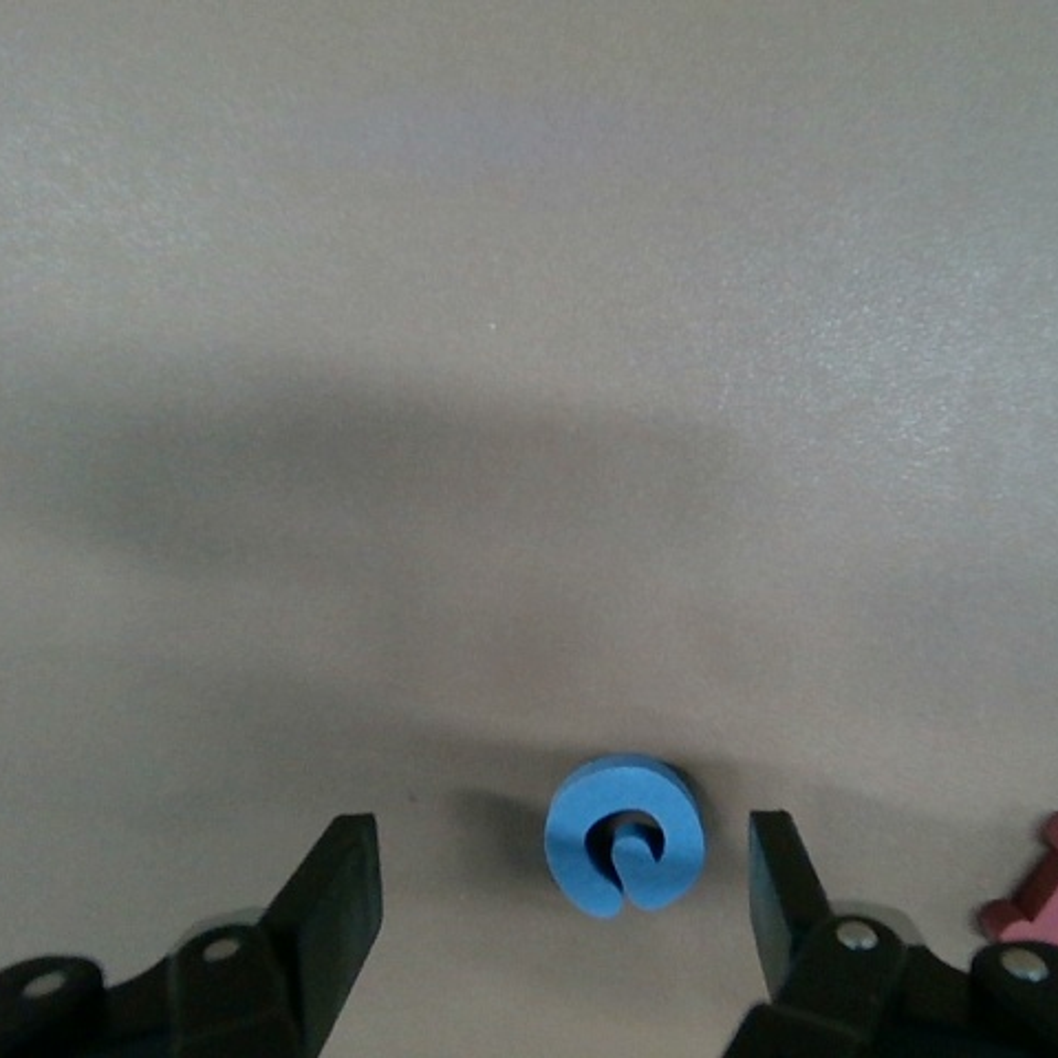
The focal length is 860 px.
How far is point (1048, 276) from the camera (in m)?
0.161
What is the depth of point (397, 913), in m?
0.179
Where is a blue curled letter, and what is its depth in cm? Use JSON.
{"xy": [624, 834], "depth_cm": 16.8}
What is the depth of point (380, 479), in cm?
16.7
